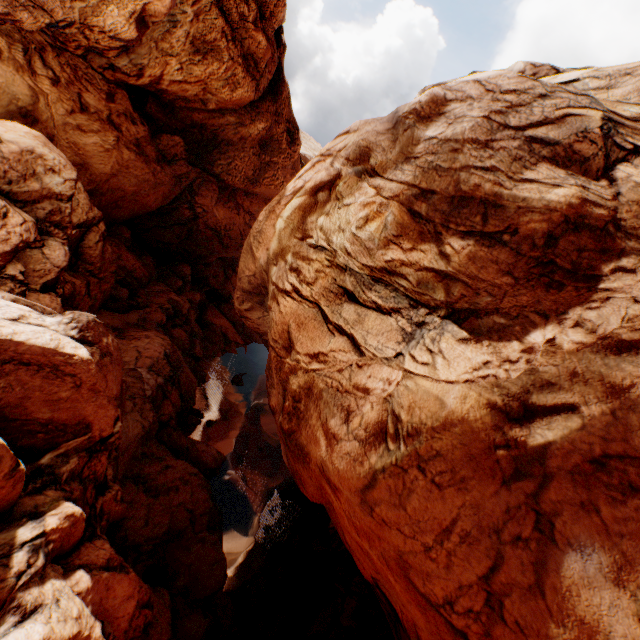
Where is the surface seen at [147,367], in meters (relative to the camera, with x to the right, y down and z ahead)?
(-12.64, 3.48, 23.45)

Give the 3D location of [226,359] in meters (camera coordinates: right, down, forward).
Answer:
(-11.58, 4.89, 39.62)

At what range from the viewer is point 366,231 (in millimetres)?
13352

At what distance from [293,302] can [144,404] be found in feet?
44.5

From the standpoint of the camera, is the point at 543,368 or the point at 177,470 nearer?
the point at 543,368

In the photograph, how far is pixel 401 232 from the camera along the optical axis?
1295 centimetres

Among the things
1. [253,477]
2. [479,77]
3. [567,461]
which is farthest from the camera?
[253,477]

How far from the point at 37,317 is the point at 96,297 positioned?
60.5ft

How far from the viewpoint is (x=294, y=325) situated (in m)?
13.3

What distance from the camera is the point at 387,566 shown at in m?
9.59

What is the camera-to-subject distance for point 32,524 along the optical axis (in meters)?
7.75

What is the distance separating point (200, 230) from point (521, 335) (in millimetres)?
31893

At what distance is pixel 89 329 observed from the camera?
9.92 m

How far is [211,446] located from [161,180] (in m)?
24.1

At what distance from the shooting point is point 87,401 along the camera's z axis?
959 cm

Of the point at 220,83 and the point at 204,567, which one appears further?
the point at 220,83

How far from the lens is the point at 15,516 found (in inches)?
308

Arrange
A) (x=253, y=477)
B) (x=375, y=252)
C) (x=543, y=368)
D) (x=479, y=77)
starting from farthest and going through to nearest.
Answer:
(x=253, y=477)
(x=479, y=77)
(x=375, y=252)
(x=543, y=368)

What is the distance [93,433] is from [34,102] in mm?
22802

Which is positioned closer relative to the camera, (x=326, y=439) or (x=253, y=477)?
(x=326, y=439)

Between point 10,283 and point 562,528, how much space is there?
80.7ft

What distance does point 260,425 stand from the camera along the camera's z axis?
32.8 metres

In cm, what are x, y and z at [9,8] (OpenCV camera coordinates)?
(-1599, -1605, 1648)
